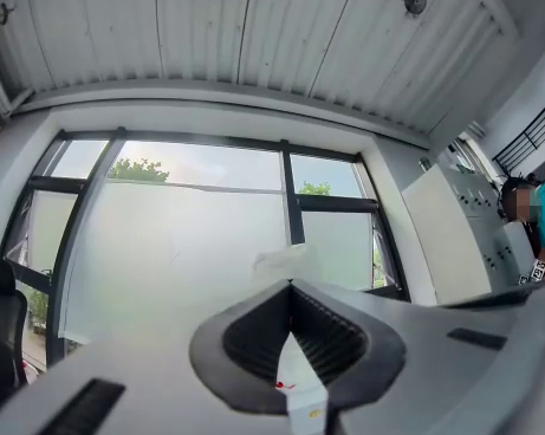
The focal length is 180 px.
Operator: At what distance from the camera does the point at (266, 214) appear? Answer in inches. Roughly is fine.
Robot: 54
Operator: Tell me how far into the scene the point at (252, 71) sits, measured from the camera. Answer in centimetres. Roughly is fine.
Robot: 124
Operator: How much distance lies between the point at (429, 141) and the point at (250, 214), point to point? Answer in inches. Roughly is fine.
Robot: 103
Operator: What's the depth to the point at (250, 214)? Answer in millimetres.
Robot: 1352
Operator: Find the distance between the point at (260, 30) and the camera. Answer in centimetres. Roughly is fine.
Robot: 91
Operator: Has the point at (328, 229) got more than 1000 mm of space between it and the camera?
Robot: Yes.
